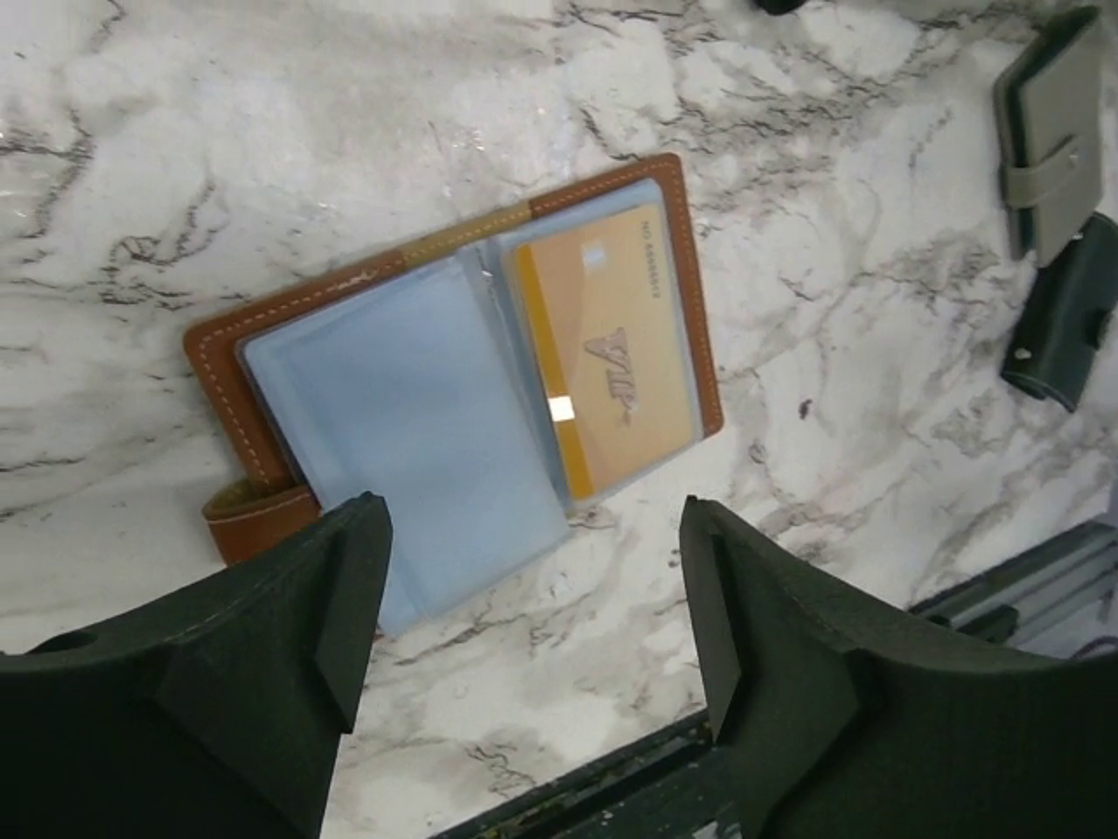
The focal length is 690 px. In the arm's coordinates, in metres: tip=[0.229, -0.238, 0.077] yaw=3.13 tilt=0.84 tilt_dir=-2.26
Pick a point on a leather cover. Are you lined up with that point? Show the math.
Leather cover: at (250, 516)
Spot straight below the gripper: (435, 457)
Offset right in the picture ≈ -0.048 m
Offset up in the picture ≈ -0.008 m
Picture right, in the arm's axes = (cos(yaw), sin(yaw)) = (cos(3.13), sin(3.13)) = (-1.000, 0.012)
Picture up, in the arm's axes = (-sin(yaw), cos(yaw)) = (-0.012, -1.000)
Move = offset right × picture right + offset up × picture up = -0.048 × (-1.000, 0.012) + (-0.008) × (-0.012, -1.000) = (0.048, 0.007) m
Goal = tip + move = (0.229, -0.238) + (0.048, 0.007) = (0.277, -0.231) m
Distance to move = √(0.048² + 0.007²) = 0.049 m
Lined up (within 0.02 m)? 0.049 ≥ 0.02, so no
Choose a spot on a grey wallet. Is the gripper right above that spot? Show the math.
Grey wallet: at (1045, 97)
Spot straight below the gripper: (435, 457)
Offset right in the picture ≈ 0.316 m
Offset up in the picture ≈ 0.128 m
Picture right, in the arm's axes = (cos(yaw), sin(yaw)) = (cos(3.13), sin(3.13)) = (-1.000, 0.012)
Picture up, in the arm's axes = (-sin(yaw), cos(yaw)) = (-0.012, -1.000)
Move = offset right × picture right + offset up × picture up = 0.316 × (-1.000, 0.012) + 0.128 × (-0.012, -1.000) = (-0.318, -0.124) m
Goal = tip + move = (0.229, -0.238) + (-0.318, -0.124) = (-0.089, -0.362) m
Distance to move = √((-0.318)² + (-0.124)²) = 0.341 m
Lined up (within 0.02 m)? 0.341 ≥ 0.02, so no
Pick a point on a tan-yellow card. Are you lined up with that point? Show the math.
Tan-yellow card: at (596, 280)
Spot straight below the gripper: (435, 457)
Offset right in the picture ≈ 0.056 m
Offset up in the picture ≈ 0.047 m
Picture right, in the arm's axes = (cos(yaw), sin(yaw)) = (cos(3.13), sin(3.13)) = (-1.000, 0.012)
Picture up, in the arm's axes = (-sin(yaw), cos(yaw)) = (-0.012, -1.000)
Move = offset right × picture right + offset up × picture up = 0.056 × (-1.000, 0.012) + 0.047 × (-0.012, -1.000) = (-0.057, -0.046) m
Goal = tip + move = (0.229, -0.238) + (-0.057, -0.046) = (0.172, -0.284) m
Distance to move = √((-0.057)² + (-0.046)²) = 0.073 m
Lined up (within 0.02 m)? 0.073 ≥ 0.02, so no
